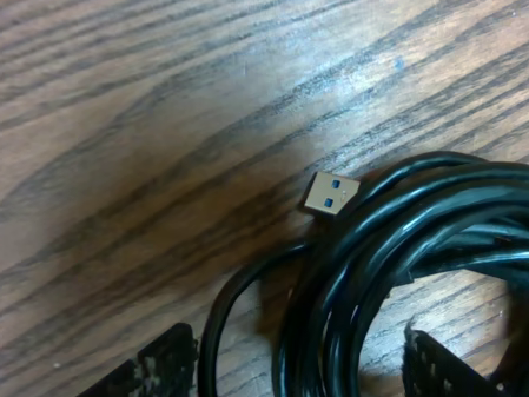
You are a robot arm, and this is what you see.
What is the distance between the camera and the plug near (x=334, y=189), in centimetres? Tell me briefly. The depth of the plug near (x=334, y=189) is 11.5 centimetres.
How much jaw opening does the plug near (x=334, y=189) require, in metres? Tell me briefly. The width across the plug near (x=334, y=189) works out to 0.012 metres.
